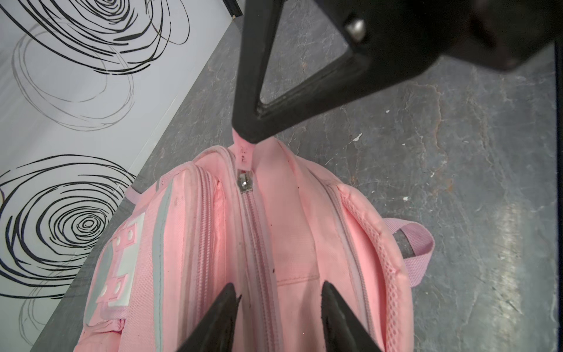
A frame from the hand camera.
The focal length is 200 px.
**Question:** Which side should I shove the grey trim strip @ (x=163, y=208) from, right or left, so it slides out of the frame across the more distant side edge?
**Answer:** left

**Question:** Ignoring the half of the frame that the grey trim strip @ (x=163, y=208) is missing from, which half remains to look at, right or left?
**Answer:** left

